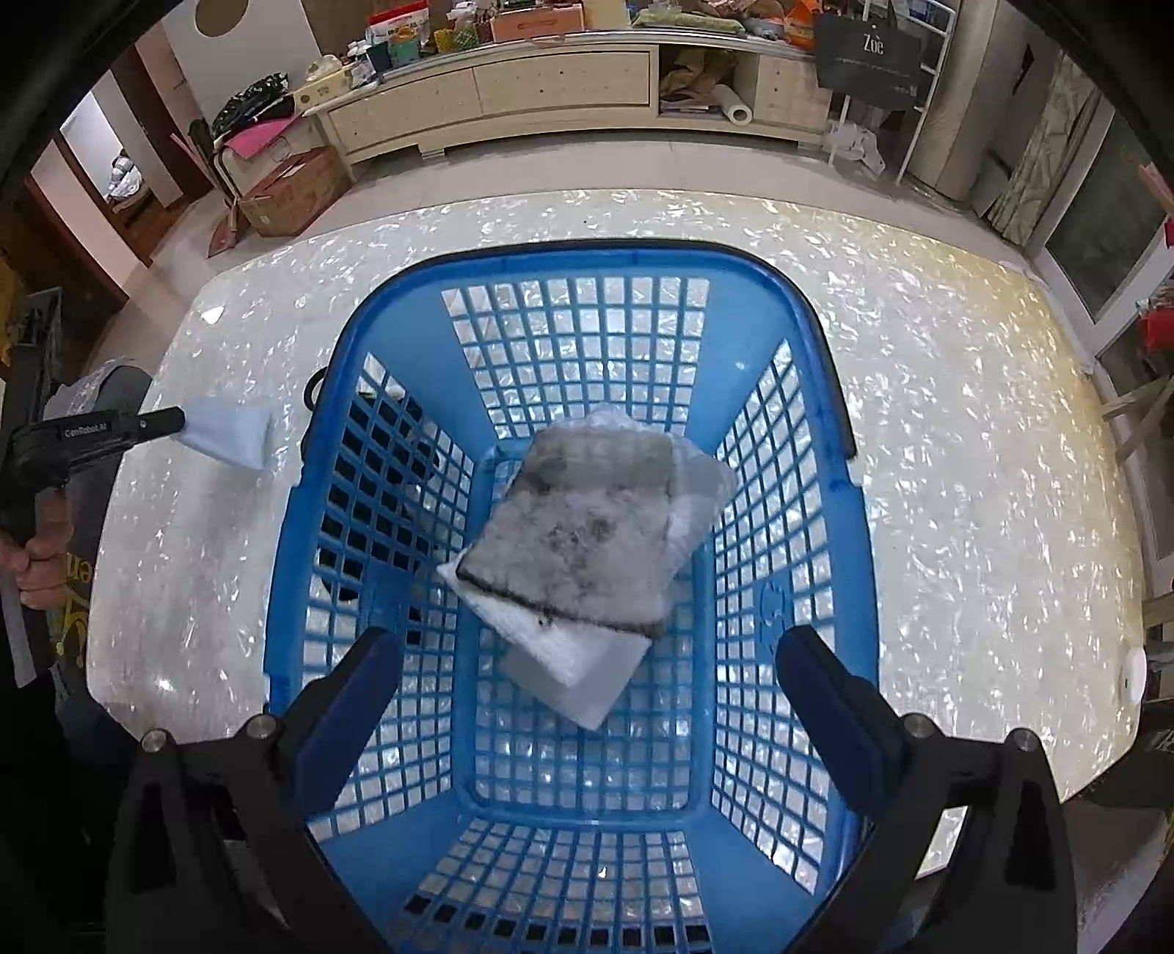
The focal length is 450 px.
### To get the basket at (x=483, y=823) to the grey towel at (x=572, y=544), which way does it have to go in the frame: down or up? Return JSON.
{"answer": "up"}

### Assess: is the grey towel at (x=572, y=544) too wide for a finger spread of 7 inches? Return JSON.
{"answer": false}

